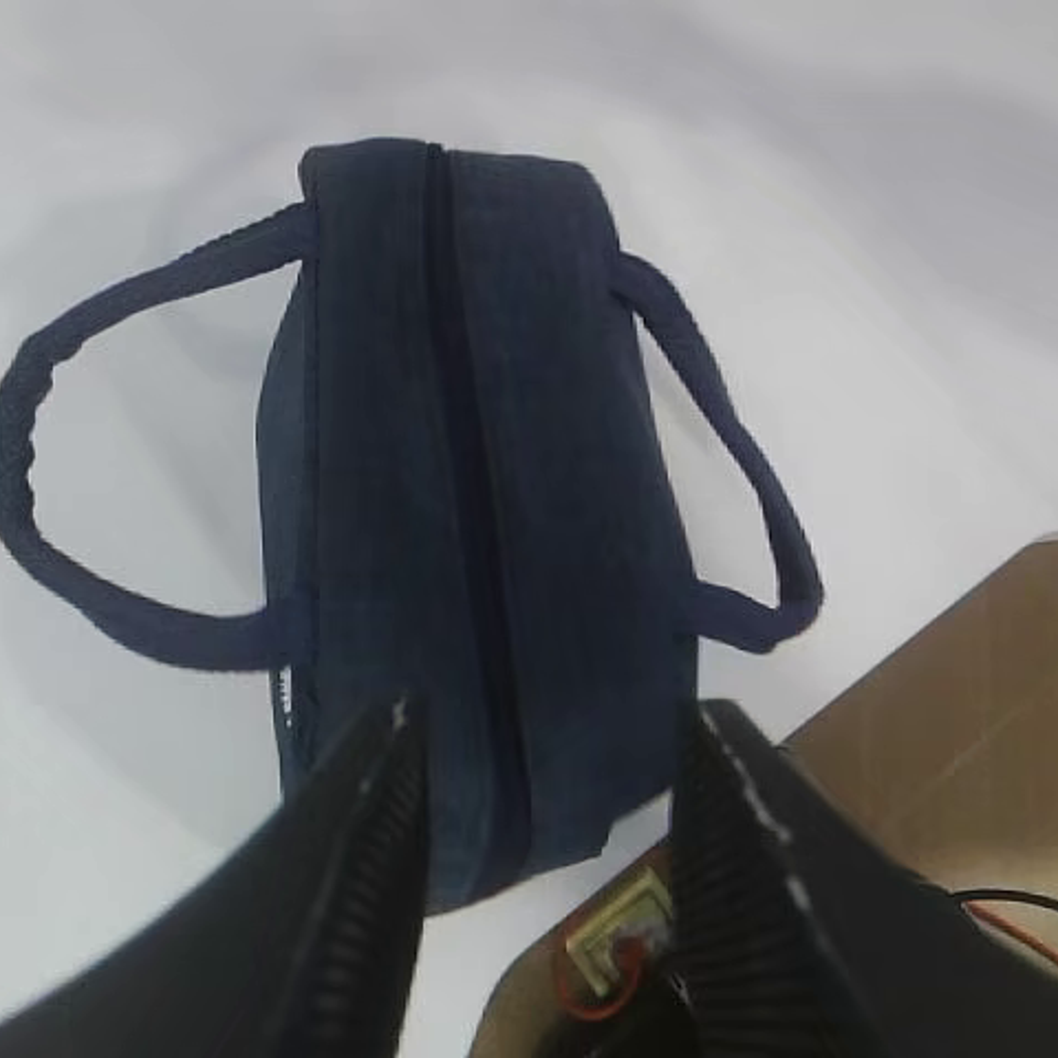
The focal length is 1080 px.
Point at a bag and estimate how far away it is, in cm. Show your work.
Position in the image: (474, 549)
Edges: (210, 242), (630, 809)
Size in pixels = √((630 - 210)² + (809 - 242)²) = 706 px
Physical size ≈ 20.2 cm
Depth = focal length · physical size / size in pixels = 1080 · 20.2 / 706 = 30.9 cm
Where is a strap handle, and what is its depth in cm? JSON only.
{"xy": [181, 638], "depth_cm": 28.3}
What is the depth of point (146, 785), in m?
0.435
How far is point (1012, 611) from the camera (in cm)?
134.3
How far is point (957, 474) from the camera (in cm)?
52.8
